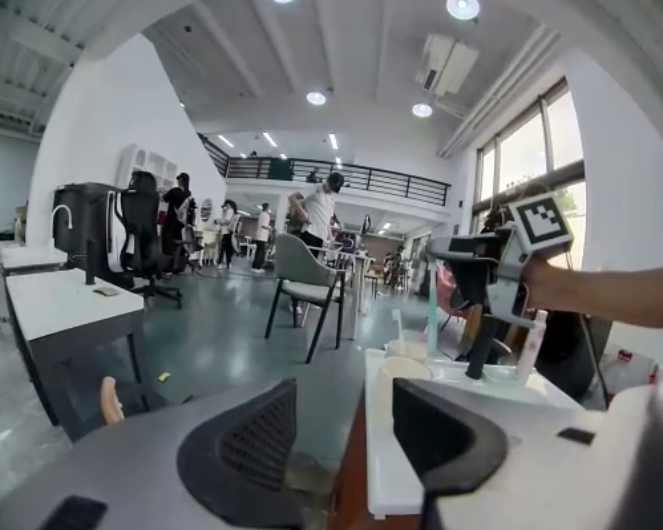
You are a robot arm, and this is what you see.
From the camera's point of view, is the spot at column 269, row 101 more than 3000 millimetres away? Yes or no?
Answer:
yes
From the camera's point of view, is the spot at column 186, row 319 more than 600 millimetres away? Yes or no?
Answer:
yes
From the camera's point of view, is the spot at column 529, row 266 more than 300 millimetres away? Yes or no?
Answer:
no
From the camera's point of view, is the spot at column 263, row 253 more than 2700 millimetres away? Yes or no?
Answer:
yes
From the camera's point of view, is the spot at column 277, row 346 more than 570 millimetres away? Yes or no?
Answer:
yes
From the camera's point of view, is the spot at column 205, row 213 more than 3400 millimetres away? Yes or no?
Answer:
yes
